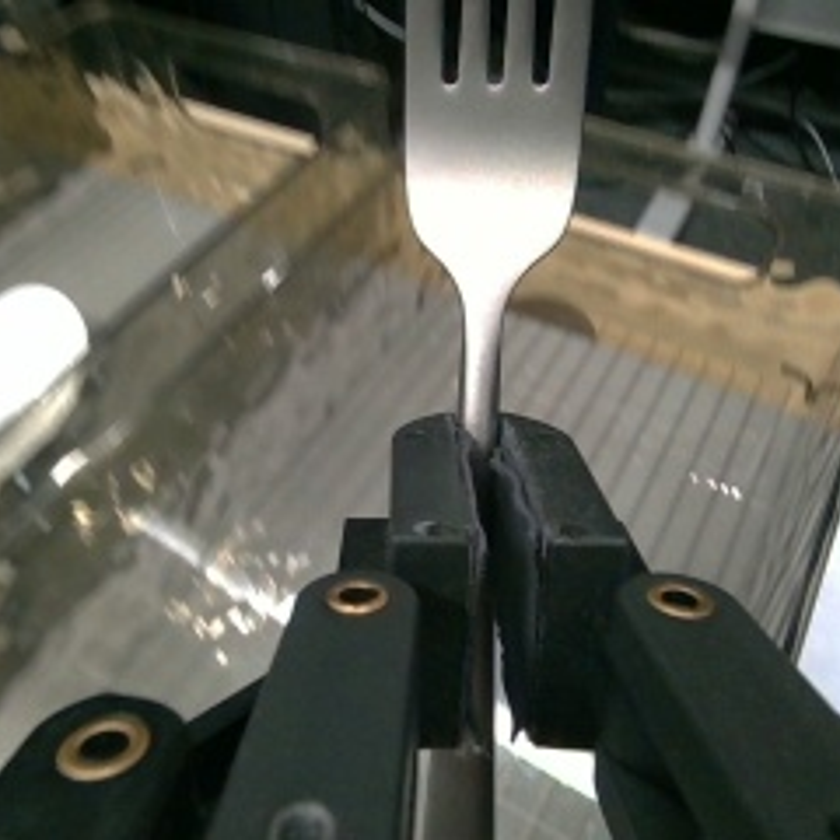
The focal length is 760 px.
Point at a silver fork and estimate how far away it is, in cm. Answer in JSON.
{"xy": [488, 131], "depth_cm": 9.8}
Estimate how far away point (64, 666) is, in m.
0.212
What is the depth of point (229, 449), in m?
0.227
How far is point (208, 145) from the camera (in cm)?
34.9
